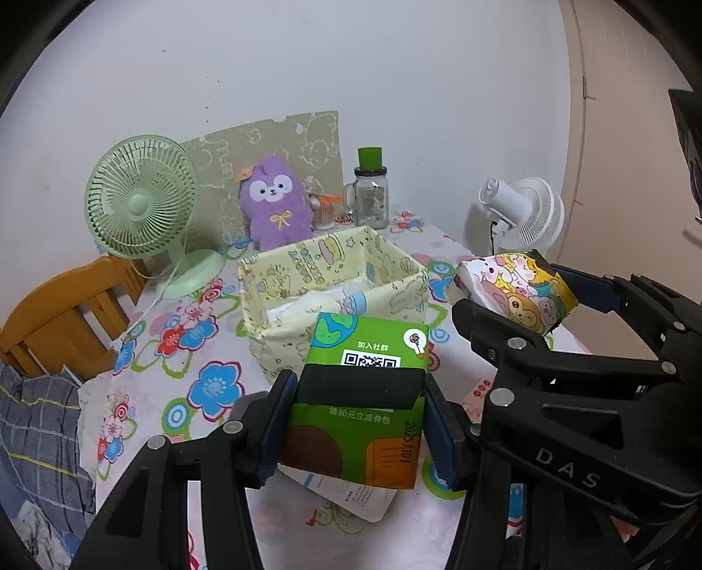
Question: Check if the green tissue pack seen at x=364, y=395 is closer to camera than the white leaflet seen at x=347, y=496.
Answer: yes

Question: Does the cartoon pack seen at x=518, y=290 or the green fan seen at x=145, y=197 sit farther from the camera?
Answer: the green fan

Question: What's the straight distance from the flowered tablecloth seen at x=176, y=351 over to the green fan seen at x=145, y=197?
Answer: 0.247 metres

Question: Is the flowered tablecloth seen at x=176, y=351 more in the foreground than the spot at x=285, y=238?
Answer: yes

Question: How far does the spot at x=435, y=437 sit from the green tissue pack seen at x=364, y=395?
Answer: 0.031 metres

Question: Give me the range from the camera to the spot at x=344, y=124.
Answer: 0.552 metres

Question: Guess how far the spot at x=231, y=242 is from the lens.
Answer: 0.624 metres

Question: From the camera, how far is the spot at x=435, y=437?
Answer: 0.081 metres

